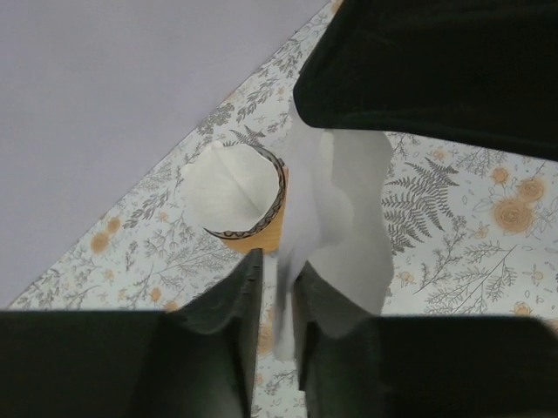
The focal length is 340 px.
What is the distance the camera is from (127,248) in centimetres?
59.1

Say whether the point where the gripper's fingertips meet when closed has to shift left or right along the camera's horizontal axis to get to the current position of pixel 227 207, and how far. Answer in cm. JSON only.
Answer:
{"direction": "left", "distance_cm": 6.1}

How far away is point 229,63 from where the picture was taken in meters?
0.576

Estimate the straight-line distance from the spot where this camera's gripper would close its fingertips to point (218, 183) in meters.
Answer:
0.264

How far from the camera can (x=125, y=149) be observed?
56.1 cm

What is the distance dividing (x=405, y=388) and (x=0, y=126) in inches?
21.43

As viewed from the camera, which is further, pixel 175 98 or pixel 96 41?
pixel 175 98

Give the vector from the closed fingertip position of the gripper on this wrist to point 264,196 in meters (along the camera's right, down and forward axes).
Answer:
(-0.017, -0.038, 0.255)

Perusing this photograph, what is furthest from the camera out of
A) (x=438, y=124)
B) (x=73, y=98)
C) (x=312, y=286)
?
(x=73, y=98)

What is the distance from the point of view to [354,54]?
7.6 cm

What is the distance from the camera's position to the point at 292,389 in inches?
17.53

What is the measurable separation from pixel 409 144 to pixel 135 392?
519 millimetres

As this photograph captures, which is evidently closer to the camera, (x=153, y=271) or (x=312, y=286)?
(x=312, y=286)

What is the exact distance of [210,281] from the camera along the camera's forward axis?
1.724 feet

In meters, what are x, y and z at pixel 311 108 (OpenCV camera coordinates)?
(0.009, -0.028, 0.092)

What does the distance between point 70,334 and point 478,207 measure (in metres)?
0.496

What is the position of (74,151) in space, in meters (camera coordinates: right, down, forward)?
(-0.308, -0.092, 0.505)

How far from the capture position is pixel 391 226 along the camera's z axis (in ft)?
1.537

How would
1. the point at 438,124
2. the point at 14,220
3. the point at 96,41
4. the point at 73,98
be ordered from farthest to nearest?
the point at 14,220
the point at 73,98
the point at 96,41
the point at 438,124

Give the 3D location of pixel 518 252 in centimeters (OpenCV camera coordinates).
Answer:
(29.3, 4.9, 41.4)

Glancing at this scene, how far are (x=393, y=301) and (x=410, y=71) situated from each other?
41.4 centimetres

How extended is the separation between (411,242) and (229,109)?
38.6 cm

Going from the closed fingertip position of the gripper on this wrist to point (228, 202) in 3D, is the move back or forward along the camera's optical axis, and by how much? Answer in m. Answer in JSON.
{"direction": "forward", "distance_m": 0.257}

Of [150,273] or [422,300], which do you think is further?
[150,273]

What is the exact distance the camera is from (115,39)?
435mm

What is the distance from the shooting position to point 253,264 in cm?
12.0

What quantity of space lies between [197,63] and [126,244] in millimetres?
329
